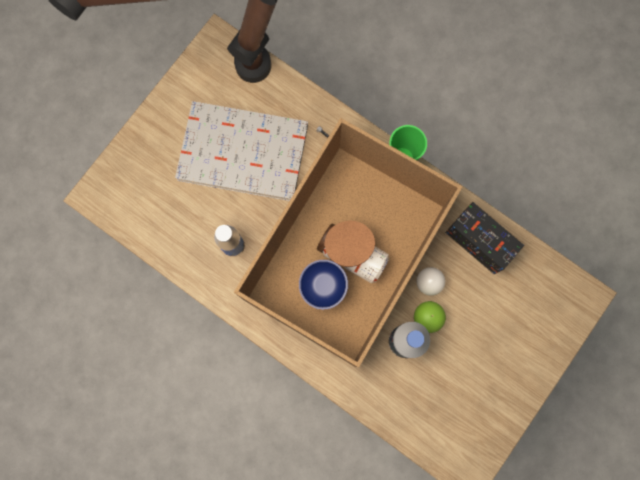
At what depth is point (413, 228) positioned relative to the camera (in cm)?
148.4

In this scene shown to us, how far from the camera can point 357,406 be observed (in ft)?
4.687

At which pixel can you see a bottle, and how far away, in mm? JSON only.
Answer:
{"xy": [229, 240], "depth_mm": 1352}

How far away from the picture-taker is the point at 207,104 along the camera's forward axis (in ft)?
4.946

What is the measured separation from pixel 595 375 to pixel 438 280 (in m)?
1.033

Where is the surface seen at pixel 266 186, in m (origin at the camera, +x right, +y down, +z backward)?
(-0.109, -0.109, -1.478)

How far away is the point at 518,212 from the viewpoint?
2.270 m

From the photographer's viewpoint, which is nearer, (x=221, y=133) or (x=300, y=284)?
(x=300, y=284)

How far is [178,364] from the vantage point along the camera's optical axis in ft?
7.200

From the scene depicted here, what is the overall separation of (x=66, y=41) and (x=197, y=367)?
114.8cm

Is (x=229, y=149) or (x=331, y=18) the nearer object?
(x=229, y=149)

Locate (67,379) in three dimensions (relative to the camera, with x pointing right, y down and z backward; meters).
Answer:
(-0.765, 0.422, -2.188)

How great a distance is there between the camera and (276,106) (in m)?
1.531

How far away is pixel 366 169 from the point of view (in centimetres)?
150.5

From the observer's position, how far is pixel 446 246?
1.481 m

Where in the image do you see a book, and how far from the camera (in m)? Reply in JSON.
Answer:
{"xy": [242, 151], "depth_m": 1.491}

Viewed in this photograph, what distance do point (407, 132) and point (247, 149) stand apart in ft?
1.081

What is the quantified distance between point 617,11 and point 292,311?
5.423 ft

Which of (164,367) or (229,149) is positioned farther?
(164,367)
